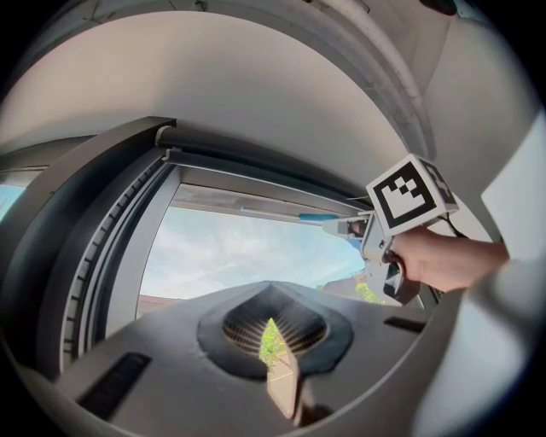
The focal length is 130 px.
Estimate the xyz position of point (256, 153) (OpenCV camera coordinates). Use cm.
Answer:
(-2.5, -11.5, 21.0)

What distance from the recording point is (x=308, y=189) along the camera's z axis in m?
0.246

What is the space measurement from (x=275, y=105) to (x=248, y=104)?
59 millimetres

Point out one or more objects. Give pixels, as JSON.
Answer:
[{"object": "squeegee blade", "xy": [281, 215]}]

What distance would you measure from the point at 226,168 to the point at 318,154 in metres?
0.289

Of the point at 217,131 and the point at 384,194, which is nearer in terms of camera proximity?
the point at 384,194

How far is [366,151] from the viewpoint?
35.7cm

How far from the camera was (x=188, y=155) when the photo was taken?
6.26 inches

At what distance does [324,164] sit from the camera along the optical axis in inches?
14.69

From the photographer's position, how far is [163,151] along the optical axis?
14.2 cm

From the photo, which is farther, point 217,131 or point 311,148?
point 311,148

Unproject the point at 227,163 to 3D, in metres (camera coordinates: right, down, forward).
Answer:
(-0.066, -0.084, 0.182)

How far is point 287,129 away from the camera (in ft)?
0.917

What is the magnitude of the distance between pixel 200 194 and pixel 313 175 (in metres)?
0.247

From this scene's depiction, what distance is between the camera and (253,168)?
0.654 ft

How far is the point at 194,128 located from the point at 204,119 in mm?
31

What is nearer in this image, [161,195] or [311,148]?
[161,195]

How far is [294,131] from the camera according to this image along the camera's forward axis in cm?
28.7
